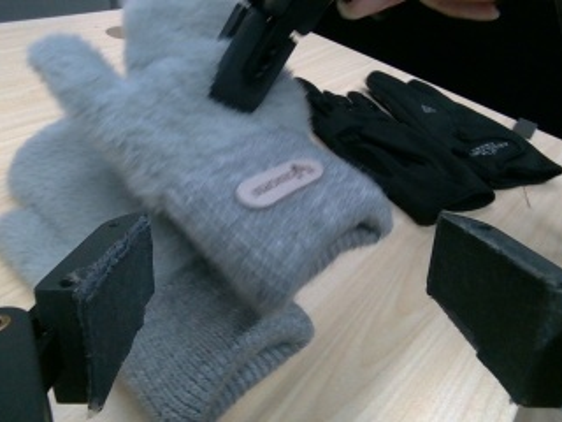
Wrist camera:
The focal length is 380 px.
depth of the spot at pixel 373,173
0.316 metres

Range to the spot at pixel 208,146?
0.150 metres

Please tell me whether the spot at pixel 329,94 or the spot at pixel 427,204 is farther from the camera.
The spot at pixel 329,94

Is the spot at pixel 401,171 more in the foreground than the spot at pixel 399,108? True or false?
True

